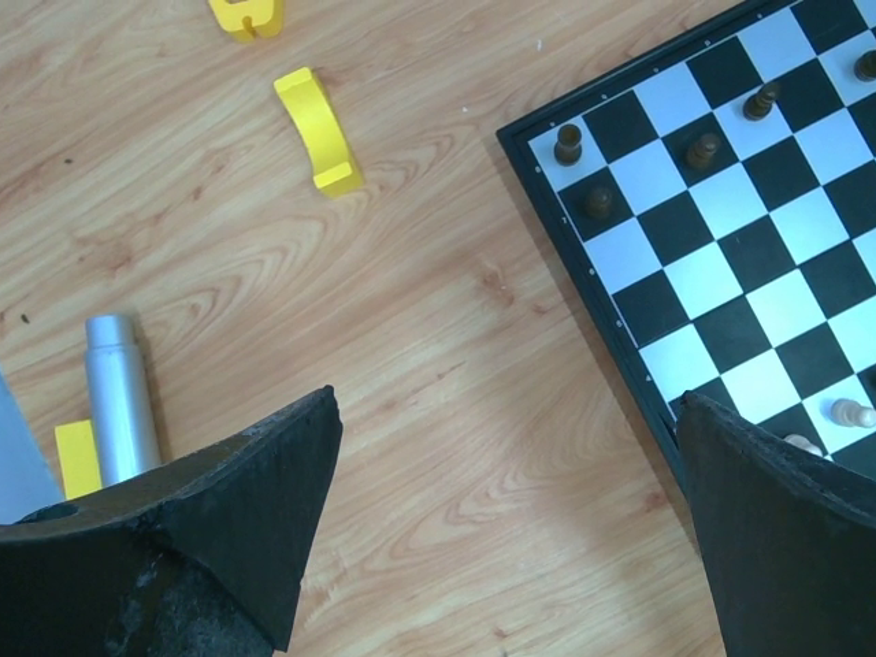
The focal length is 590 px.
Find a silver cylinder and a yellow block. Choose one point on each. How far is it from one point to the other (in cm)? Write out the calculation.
Silver cylinder: at (121, 423), depth ≈ 36.2 cm
Yellow block: at (299, 88), depth ≈ 36.9 cm
Offset across the image ≈ 23.5 cm
Depth offset = 36.9 - 36.2 = 0.7 cm
Total distance = √(offset across the image² + depth offset²) = √(23.5² + 0.7²) = 23.5 cm
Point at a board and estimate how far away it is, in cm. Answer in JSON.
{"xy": [862, 252], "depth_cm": 34.9}
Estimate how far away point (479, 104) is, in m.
0.39
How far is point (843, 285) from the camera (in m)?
0.35
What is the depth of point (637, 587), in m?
0.37
